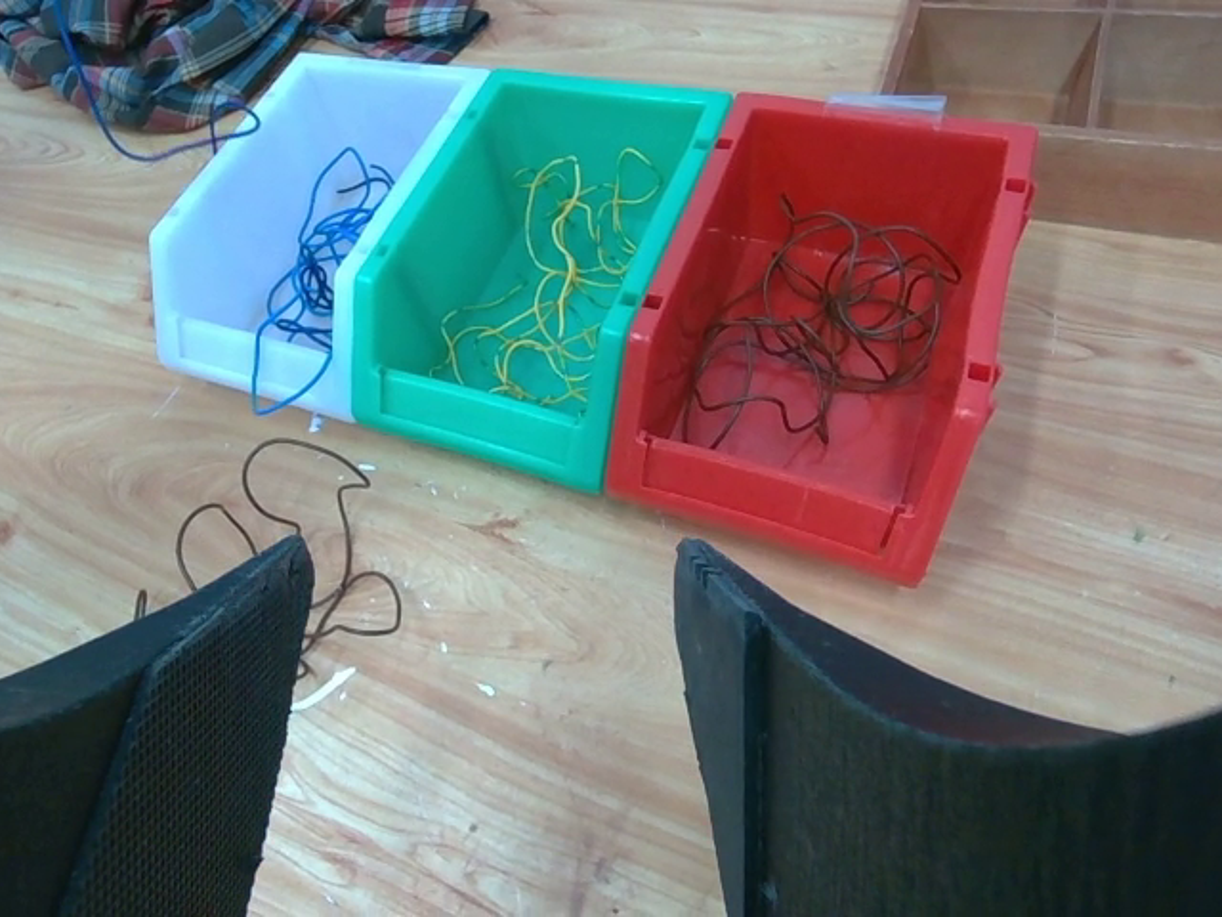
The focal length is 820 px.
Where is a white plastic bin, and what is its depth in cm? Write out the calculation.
Position in the image: (380, 106)
Opposite edges: (228, 387), (356, 57)
Apparent span = √((356 − 228)² + (387 − 57)²) = 354 px
True span ≈ 18.7 cm
Depth = focal length × true span / apparent span = 820 × 18.7 / 354 = 43.3 cm
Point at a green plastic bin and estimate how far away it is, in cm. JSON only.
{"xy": [447, 266], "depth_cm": 39.0}
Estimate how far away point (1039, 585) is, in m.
0.30
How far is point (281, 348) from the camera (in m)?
0.38
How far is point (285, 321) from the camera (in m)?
0.44
